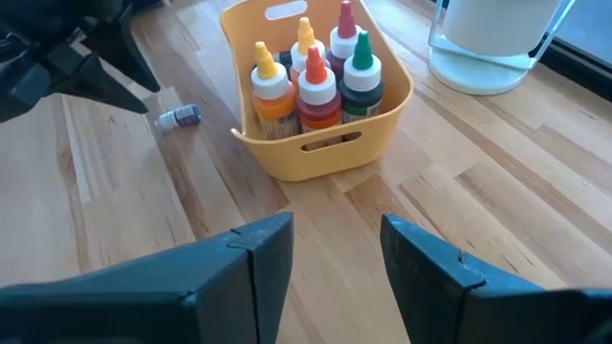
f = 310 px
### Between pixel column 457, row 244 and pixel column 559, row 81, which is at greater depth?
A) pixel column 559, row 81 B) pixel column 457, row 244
A

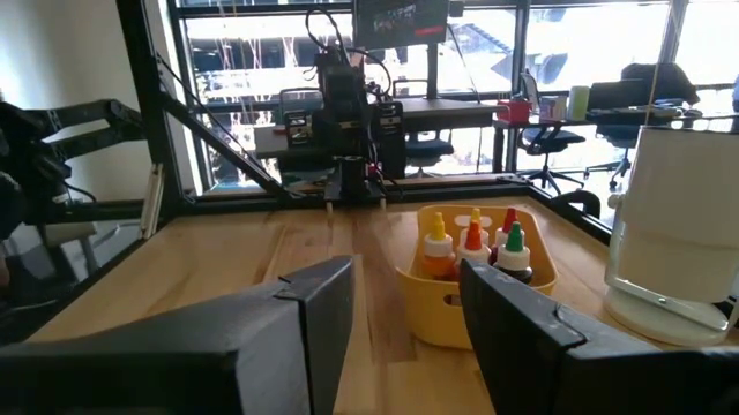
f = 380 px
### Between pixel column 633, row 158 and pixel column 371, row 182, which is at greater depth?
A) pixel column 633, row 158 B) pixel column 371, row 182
B

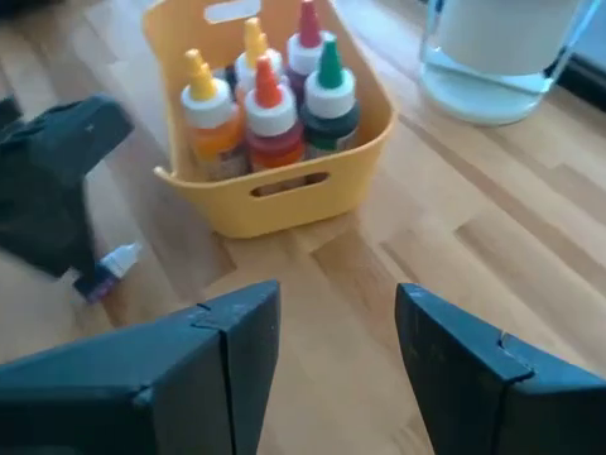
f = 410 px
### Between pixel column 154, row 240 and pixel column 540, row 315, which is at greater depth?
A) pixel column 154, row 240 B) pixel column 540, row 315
A

